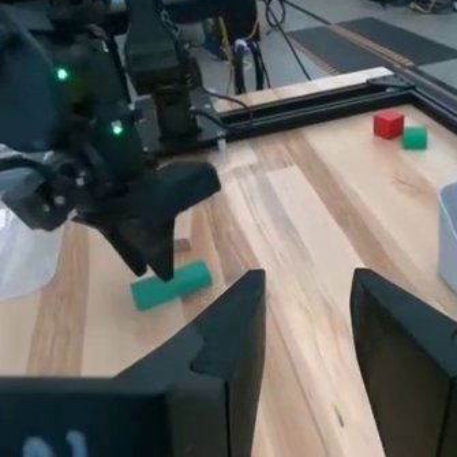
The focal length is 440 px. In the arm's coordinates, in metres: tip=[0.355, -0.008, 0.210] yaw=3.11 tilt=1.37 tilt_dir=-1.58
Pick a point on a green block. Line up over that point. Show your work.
Green block: at (154, 292)
Going straight down, the gripper lands: below the picture
Offset right in the picture ≈ -0.139 m
Offset up in the picture ≈ 0.220 m
Picture right, in the arm's axes = (cos(yaw), sin(yaw)) = (cos(3.11), sin(3.11)) = (-1.000, 0.032)
Picture up, in the arm's axes = (-sin(yaw), cos(yaw)) = (-0.032, -1.000)
Move = offset right × picture right + offset up × picture up = -0.139 × (-1.000, 0.032) + 0.220 × (-0.032, -1.000) = (0.132, -0.224) m
Goal = tip + move = (0.355, -0.008) + (0.132, -0.224) = (0.487, -0.232) m
Length of the move = √(0.132² + (-0.224)²) = 0.260 m
Already lined up (within 0.02 m)? 0.260 ≥ 0.02, so no
